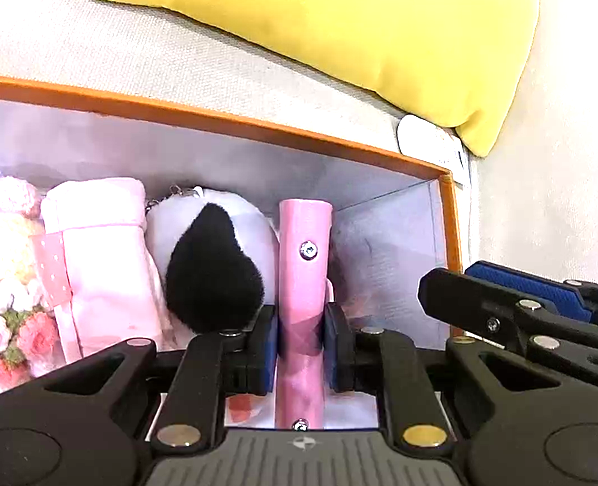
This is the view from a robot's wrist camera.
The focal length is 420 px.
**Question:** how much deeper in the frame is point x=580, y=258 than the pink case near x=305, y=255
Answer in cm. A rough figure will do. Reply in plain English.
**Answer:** My estimate is 22 cm.

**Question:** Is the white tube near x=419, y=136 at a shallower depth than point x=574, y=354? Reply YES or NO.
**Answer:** NO

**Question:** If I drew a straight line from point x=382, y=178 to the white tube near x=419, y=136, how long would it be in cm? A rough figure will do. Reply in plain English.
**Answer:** My estimate is 17 cm.

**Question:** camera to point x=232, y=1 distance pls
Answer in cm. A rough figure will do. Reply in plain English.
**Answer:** It's roughly 22 cm from the lens.

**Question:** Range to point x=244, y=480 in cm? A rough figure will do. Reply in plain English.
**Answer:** I'd say 5 cm.

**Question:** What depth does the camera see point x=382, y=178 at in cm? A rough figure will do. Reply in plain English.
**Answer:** Approximately 18 cm.

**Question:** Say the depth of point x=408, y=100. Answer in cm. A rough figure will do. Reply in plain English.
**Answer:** Somewhere near 33 cm.

